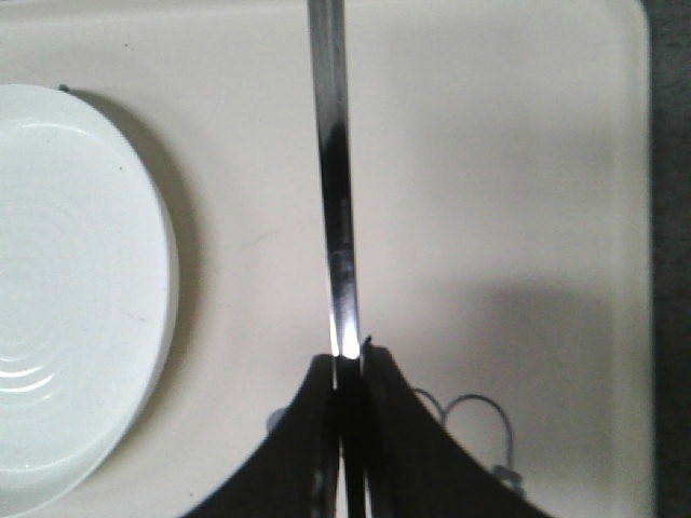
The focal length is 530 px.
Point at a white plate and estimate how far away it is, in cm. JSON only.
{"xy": [90, 281], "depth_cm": 23.3}
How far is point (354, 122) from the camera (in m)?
0.21
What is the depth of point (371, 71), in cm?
21.3
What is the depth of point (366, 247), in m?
0.20
